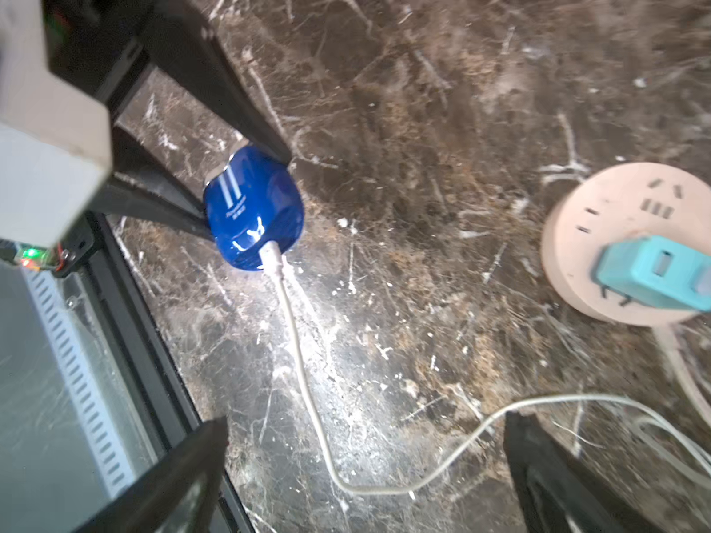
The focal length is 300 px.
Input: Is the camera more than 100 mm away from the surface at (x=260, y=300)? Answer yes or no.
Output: Yes
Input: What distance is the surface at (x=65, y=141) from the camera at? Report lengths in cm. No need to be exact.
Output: 8 cm
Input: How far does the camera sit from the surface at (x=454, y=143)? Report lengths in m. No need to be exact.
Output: 0.25 m
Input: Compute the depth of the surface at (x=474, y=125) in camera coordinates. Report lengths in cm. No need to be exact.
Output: 25 cm
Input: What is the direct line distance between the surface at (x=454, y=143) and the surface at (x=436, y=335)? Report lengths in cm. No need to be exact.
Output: 15 cm
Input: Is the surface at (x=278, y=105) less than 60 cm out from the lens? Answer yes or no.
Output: Yes
